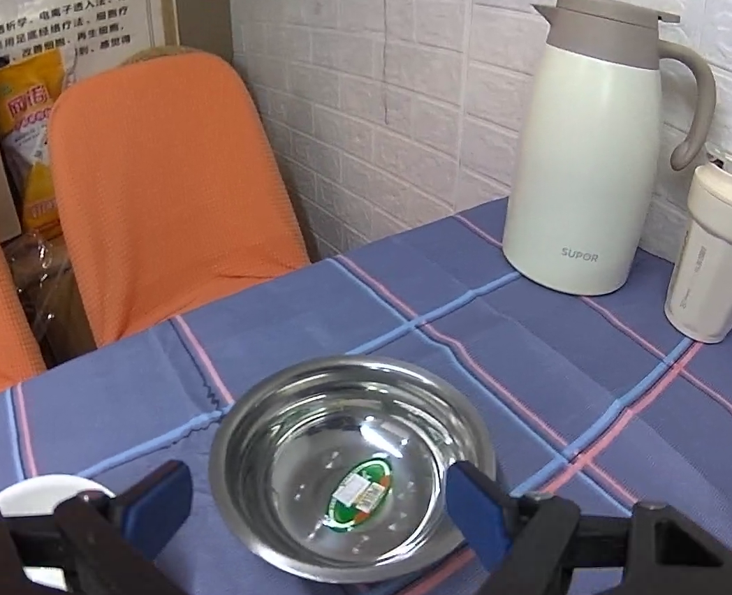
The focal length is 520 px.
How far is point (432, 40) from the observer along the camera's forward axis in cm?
64.1

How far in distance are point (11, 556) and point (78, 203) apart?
0.745 metres

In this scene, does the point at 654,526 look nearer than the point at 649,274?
Yes

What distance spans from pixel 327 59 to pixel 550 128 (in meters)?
0.584

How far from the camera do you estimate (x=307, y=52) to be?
2.955 ft

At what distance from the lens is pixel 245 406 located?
278 mm

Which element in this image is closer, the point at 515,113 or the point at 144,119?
the point at 515,113

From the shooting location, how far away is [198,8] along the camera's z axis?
1.058 m

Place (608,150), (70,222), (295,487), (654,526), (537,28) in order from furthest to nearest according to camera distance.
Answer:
(70,222) → (537,28) → (608,150) → (295,487) → (654,526)

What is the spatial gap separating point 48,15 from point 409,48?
31.75 inches

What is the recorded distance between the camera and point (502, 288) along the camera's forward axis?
1.459ft

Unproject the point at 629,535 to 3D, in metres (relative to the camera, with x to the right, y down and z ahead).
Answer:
(0.049, 0.042, 0.080)

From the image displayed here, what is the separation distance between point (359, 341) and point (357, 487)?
131 mm

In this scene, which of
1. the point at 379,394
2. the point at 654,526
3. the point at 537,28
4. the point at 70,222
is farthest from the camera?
the point at 70,222

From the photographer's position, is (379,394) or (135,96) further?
(135,96)

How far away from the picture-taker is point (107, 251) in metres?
0.724

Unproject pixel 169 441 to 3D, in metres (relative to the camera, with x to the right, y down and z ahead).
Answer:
(-0.124, 0.090, 0.304)

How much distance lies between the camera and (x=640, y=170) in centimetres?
38.2

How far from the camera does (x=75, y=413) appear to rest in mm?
318

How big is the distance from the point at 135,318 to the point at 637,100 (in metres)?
0.743

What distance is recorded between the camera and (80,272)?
702 mm

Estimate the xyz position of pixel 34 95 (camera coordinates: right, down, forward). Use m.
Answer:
(-0.678, -0.441, 0.867)

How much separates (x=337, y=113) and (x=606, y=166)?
0.613m
